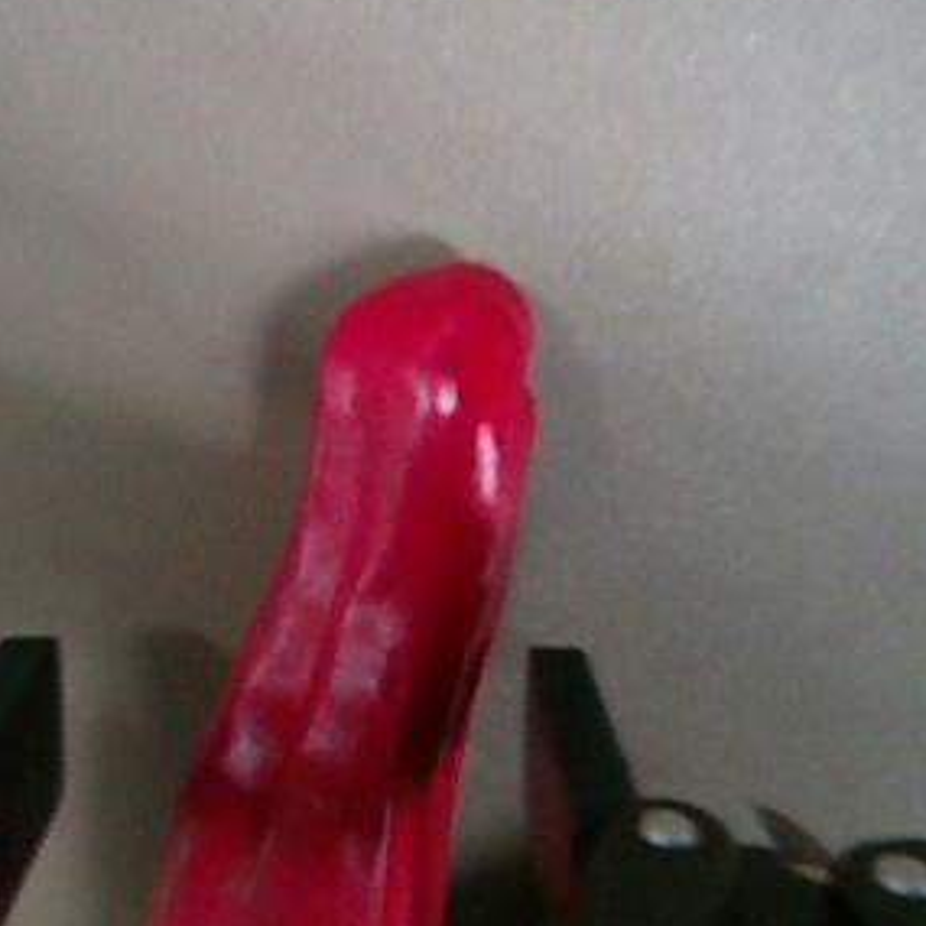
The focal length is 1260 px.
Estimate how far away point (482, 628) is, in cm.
14.7
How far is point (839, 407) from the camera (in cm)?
16.9
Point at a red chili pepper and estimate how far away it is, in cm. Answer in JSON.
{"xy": [307, 849], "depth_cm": 14.3}
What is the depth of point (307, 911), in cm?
14.3
